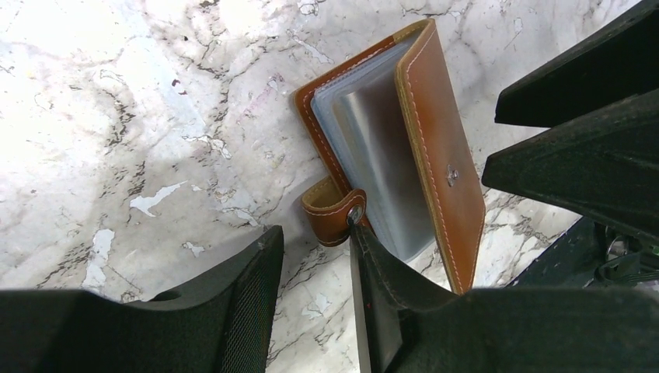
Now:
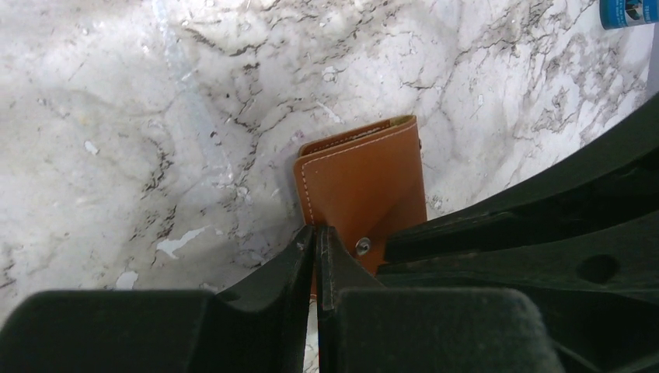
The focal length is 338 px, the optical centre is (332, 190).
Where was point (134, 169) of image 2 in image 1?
[92, 124]
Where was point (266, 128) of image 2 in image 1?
[237, 73]
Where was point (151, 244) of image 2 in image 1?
[123, 201]
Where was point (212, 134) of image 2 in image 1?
[174, 82]
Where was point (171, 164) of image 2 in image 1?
[132, 117]
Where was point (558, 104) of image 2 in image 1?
hidden
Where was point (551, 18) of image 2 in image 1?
out of view
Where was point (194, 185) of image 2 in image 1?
[162, 138]
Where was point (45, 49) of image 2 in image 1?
out of view
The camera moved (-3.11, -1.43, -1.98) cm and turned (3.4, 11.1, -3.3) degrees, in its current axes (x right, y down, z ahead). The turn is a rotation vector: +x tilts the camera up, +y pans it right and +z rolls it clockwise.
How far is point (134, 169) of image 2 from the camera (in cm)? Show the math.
Match in image 1: (92, 124)
Lens distortion: small
Without the rotation = (92, 124) rotated by (-3.4, -11.1, 3.3) degrees = (-15, 117)
Disparity in x = -15 - 134 = -149 px
Pixels from centre = -15 - 332 = -347 px
Depth = (focal length * move right - pixels from centre * move ahead) / disparity = (338 * (-3.11) - (-347) * (-1.98)) / (-149) = (-1051.18 - 687.06) / (-149) = -1738.24 / (-149) = 11.7 cm
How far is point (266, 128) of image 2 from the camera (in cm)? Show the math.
Match in image 1: (237, 73)
Lens distortion: small
Without the rotation = (237, 73) rotated by (-3.4, -11.1, 3.3) degrees = (171, 80)
Disparity in x = 171 - 266 = -95 px
Pixels from centre = 171 - 332 = -161 px
Depth = (focal length * move right - pixels from centre * move ahead) / disparity = (338 * (-3.11) - (-161) * (-1.98)) / (-95) = (-1051.18 - 318.78) / (-95) = -1369.96 / (-95) = 14.4 cm
